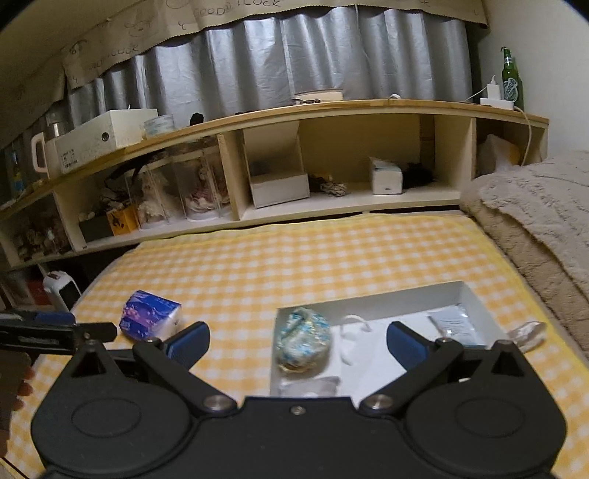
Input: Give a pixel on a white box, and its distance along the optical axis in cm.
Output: 468,290, 38.2 centimetres
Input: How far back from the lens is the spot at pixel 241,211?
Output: Approx. 75.0 centimetres.
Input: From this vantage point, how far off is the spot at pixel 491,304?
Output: Approx. 39.6 centimetres.
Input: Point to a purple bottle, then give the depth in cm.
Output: This image doesn't seem to have a purple bottle in it.
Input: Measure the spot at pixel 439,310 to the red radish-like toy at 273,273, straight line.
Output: I can't answer that: there isn't a red radish-like toy in the photo.
